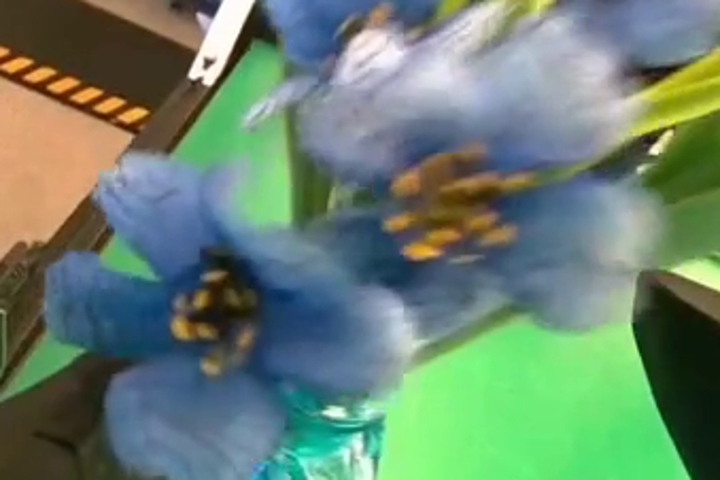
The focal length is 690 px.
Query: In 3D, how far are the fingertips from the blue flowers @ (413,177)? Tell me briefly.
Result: 4.6cm, roughly.
